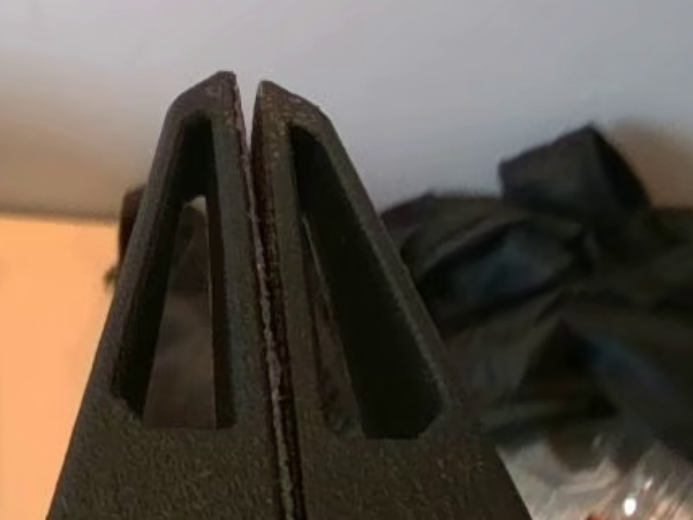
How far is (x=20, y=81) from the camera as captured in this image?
73.8 centimetres

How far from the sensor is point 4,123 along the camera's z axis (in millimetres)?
769

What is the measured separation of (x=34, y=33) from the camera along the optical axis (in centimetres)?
70.4

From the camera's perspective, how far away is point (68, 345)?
0.770m

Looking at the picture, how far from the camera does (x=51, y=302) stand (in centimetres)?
79.3

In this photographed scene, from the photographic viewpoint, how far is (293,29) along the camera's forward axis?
70.9cm

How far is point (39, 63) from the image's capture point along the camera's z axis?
72.5 cm

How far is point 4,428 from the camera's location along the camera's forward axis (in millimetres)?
719

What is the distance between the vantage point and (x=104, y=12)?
0.691 metres
